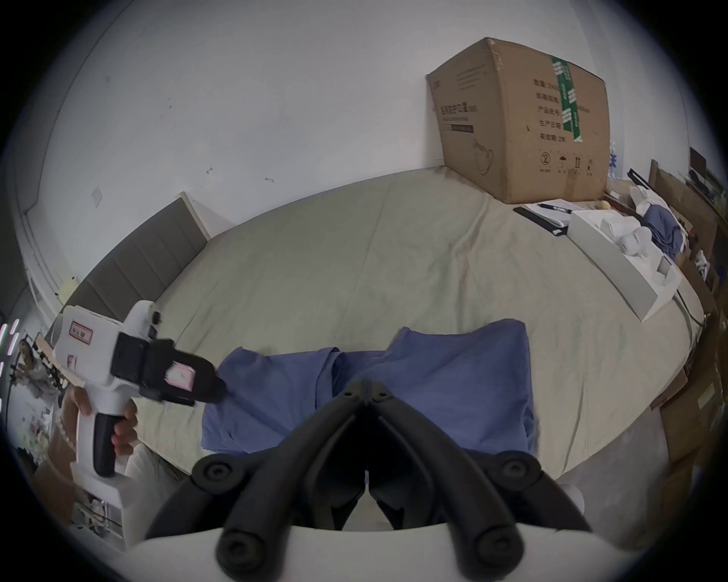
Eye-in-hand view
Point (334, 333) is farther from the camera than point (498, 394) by 16 centimeters.
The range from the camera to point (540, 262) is 32 centimeters.
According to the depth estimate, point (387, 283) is 38 centimeters from the camera.
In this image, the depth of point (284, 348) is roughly 33 centimeters.
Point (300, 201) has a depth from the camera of 101 centimeters.
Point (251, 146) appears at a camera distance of 86 centimeters.
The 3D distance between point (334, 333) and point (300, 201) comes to 90 centimeters.
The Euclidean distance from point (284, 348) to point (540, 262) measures 49 centimeters.
